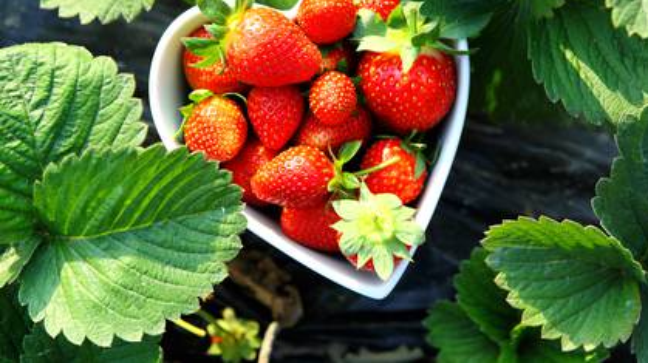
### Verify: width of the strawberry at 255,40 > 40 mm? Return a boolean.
False

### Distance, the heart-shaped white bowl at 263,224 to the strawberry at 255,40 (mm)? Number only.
66

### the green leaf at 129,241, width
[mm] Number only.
64

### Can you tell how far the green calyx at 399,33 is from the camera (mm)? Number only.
540

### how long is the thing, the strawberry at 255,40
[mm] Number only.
45

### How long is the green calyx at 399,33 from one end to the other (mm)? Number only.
37

